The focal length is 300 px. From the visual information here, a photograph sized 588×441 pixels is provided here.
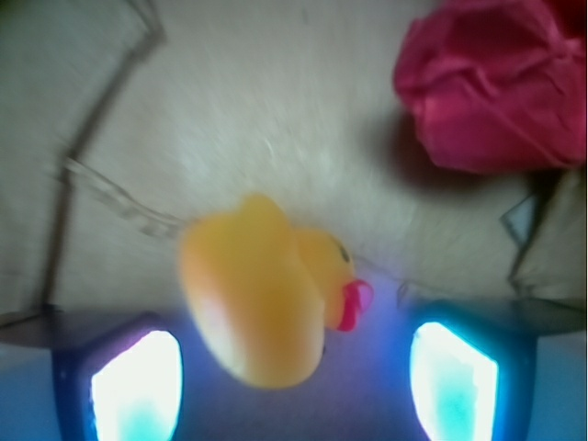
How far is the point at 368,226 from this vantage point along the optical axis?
66 mm

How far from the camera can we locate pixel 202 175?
0.222 ft

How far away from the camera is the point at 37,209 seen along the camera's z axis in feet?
0.22

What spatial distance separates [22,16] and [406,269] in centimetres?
11.7

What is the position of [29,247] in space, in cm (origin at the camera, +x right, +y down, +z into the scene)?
(-5.9, 0.5, 6.7)

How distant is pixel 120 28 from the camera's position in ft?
0.23

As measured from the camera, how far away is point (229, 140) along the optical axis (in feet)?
0.22

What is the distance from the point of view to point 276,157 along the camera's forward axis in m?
0.07

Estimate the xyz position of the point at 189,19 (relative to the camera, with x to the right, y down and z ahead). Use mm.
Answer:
(-21, -49, 69)

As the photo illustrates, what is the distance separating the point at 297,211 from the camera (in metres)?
0.07

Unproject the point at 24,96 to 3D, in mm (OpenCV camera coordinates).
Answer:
(-64, -32, 69)

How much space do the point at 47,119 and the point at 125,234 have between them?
0.04 meters

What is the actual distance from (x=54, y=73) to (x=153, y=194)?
4.1 cm

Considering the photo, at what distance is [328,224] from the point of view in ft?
0.22

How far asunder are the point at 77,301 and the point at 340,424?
0.213 feet

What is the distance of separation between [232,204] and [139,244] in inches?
0.90

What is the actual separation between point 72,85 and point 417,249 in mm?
90

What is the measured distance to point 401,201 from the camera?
0.07 metres
